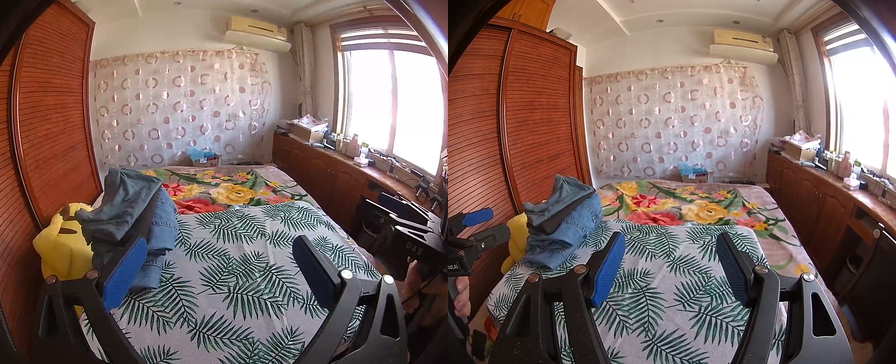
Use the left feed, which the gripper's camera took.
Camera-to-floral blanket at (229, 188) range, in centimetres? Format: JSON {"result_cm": 122}
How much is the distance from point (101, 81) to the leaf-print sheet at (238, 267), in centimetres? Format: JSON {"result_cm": 230}
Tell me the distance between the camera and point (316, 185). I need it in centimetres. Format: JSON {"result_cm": 159}
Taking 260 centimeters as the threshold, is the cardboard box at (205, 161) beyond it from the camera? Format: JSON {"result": false}
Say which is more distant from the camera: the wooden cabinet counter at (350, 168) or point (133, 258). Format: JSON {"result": "wooden cabinet counter at (350, 168)"}
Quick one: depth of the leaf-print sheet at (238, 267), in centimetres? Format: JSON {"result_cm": 33}
